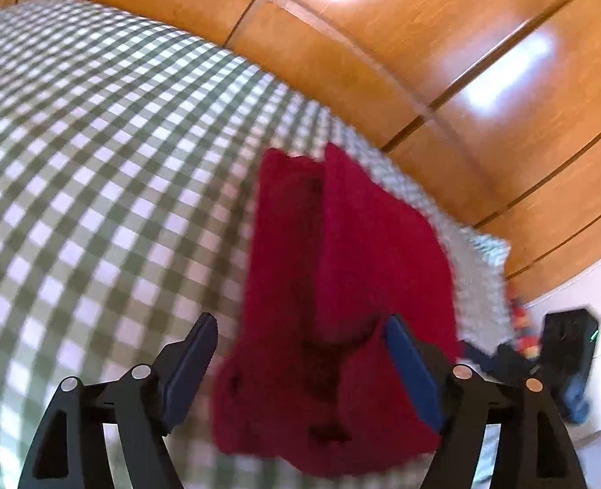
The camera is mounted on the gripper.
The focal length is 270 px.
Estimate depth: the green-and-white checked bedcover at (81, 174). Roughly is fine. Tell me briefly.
Measured from the camera, the green-and-white checked bedcover at (81, 174) is 153 millimeters away.
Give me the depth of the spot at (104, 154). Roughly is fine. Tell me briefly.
From the lens, the spot at (104, 154) is about 172 millimeters away.
